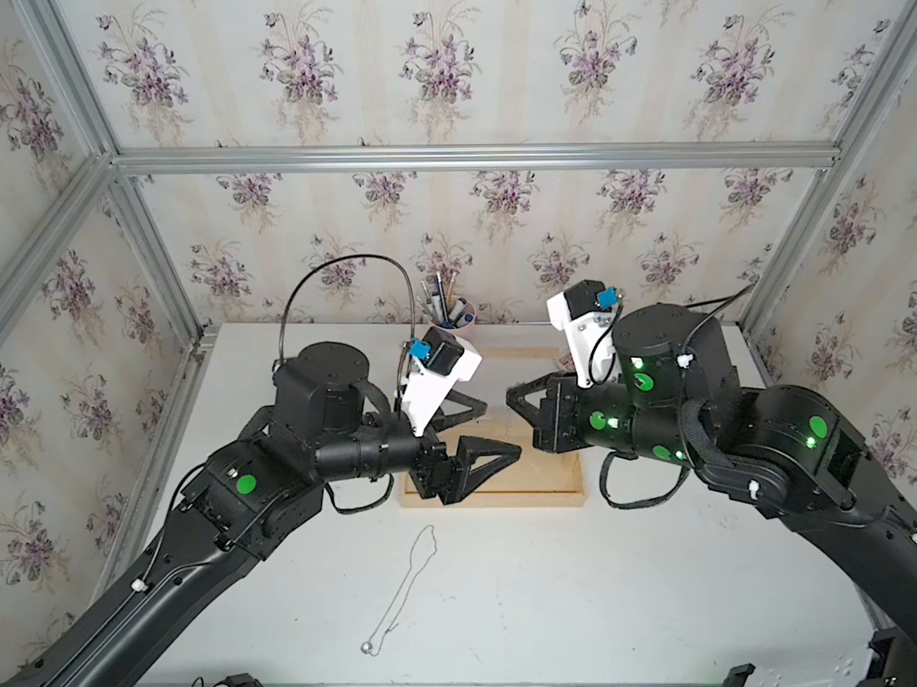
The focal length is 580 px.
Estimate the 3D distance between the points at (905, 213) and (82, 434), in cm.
129.7
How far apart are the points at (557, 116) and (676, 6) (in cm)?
21.6
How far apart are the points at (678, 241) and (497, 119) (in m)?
0.437
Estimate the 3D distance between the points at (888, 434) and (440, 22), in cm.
92.4
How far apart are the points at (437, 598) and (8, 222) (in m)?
0.777
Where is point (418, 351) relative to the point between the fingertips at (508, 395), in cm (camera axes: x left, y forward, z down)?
8.5, -9.4, -4.0
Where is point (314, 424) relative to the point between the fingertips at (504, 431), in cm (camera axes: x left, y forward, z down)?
15.9, -13.3, -1.7
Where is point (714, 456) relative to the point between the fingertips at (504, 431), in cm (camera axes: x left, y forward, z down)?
-12.8, -19.0, 0.1
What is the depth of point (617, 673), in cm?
81.5
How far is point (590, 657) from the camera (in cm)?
82.3
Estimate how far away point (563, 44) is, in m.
0.874
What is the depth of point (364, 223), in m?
1.084
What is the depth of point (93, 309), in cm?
94.6
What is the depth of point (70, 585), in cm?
86.6
